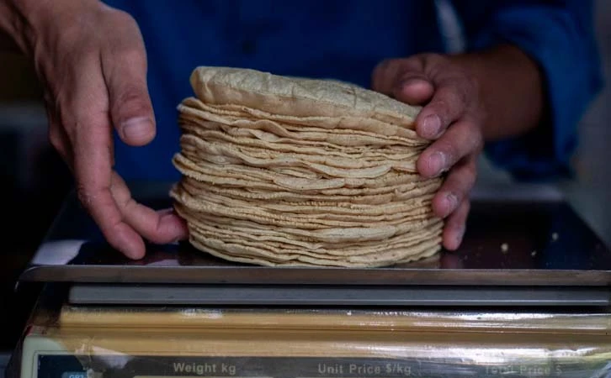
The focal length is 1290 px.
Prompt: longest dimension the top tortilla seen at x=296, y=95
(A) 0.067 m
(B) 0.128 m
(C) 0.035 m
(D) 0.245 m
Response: B

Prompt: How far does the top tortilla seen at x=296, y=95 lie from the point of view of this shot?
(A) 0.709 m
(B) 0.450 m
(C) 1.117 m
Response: A

